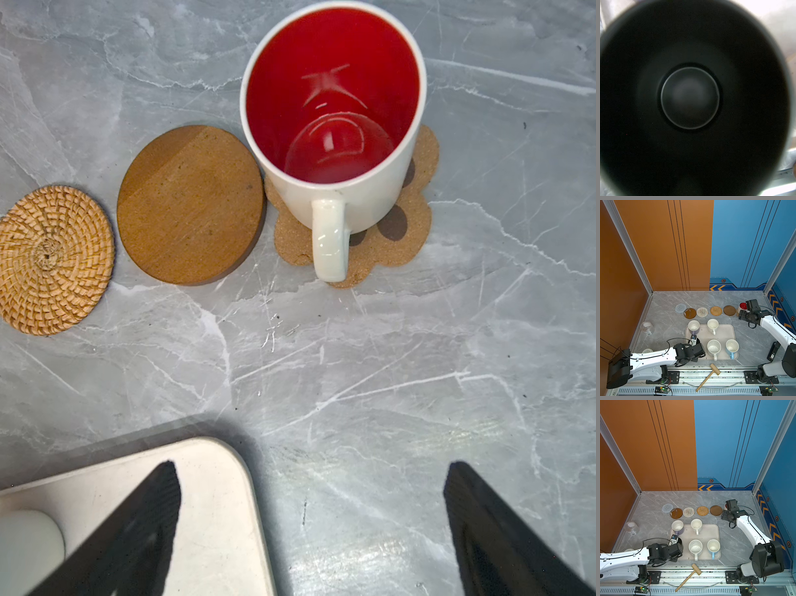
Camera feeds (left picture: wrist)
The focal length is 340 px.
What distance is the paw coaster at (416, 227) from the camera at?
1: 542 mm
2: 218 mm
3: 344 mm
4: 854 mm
2: 218 mm
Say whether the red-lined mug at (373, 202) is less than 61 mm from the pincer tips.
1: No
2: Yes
1: No
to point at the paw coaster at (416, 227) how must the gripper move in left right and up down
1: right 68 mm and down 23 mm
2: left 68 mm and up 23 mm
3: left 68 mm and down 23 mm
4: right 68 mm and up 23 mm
4: right 68 mm and up 23 mm
